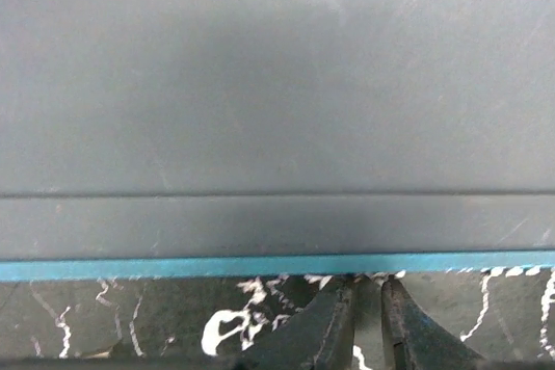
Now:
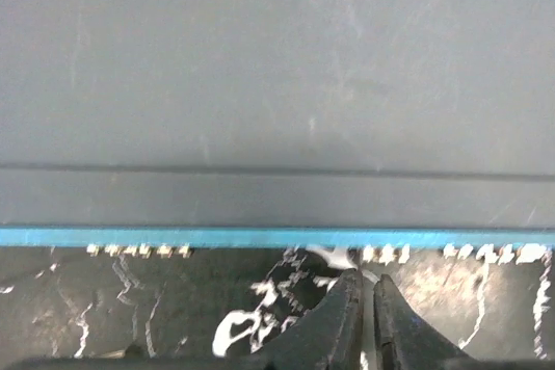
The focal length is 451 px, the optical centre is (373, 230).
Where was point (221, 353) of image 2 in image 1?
[211, 351]
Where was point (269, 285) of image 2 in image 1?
[257, 283]
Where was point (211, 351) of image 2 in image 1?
[201, 349]
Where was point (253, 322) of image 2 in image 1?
[242, 320]
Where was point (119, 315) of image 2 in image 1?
[100, 316]
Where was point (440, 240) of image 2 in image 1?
[442, 259]
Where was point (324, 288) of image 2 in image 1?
[316, 285]
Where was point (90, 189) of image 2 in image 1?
[35, 220]
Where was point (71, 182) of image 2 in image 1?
[10, 212]
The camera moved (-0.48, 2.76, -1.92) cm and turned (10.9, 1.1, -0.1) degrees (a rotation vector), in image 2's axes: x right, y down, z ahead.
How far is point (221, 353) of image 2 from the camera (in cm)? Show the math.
Same point in image 1: (211, 351)
Lens distortion: small
Without the rotation = (211, 351) rotated by (-10.9, -1.1, 0.1) degrees = (188, 450)
Disparity in y = 450 - 353 = 97 px
Pixels from centre = 450 - 230 = 220 px
Depth = (focal length * move down - pixels from centre * move ahead) / disparity = (451 * 2.76 - 220 * (-1.92)) / 97 = (1244.76 - (-422.4)) / 97 = 1667.16 / 97 = 17.2 cm
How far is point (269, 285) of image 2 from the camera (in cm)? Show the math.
Same point in image 1: (257, 283)
Lens distortion: small
Without the rotation = (257, 283) rotated by (-10.9, -1.1, 0.1) degrees = (242, 373)
Disparity in y = 373 - 285 = 88 px
Pixels from centre = 373 - 230 = 143 px
Depth = (focal length * move down - pixels from centre * move ahead) / disparity = (451 * 2.76 - 143 * (-1.92)) / 88 = (1244.76 - (-274.56)) / 88 = 1519.32 / 88 = 17.3 cm
